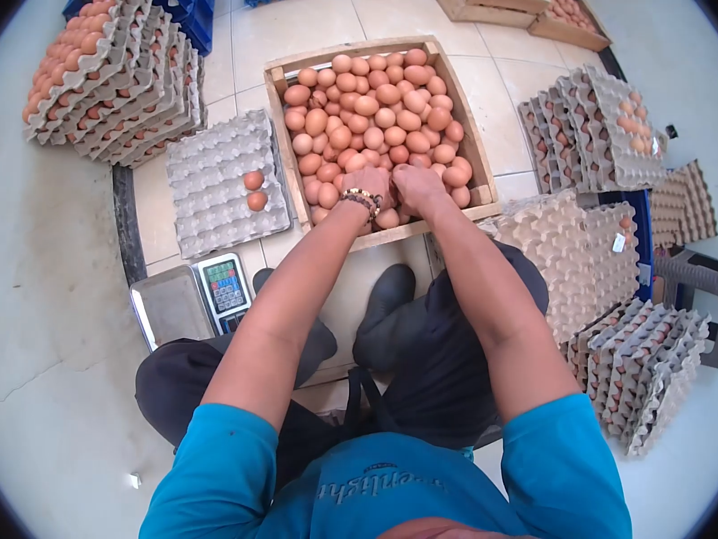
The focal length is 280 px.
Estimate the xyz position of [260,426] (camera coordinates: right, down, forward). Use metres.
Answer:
(-0.075, 0.120, 0.176)

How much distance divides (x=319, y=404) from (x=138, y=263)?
0.628 meters

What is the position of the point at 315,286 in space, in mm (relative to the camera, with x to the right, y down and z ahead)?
(-46, 18, 288)

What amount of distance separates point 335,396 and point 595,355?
685 mm

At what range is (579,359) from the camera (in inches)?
22.31

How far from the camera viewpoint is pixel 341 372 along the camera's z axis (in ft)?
2.197

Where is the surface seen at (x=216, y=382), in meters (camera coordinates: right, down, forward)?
(-0.118, 0.095, 0.194)

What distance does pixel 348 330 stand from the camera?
28.13 inches

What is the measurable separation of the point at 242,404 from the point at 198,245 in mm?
537

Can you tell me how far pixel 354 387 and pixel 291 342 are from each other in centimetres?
30.8

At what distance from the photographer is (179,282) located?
550 mm

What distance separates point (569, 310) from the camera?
0.461m

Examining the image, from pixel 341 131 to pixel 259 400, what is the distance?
1.619 feet

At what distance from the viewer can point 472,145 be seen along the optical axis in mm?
484

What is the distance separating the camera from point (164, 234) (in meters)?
0.643

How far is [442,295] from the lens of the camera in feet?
1.199

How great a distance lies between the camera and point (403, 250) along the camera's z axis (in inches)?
26.61
